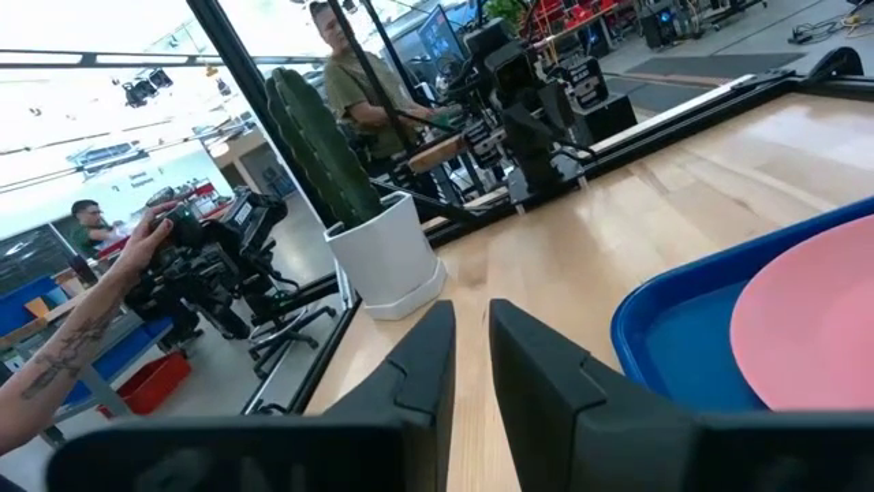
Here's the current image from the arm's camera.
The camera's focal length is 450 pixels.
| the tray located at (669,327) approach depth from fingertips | 20.2 centimetres |
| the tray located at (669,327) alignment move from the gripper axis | Right 17.1 centimetres, then down 12.4 centimetres |
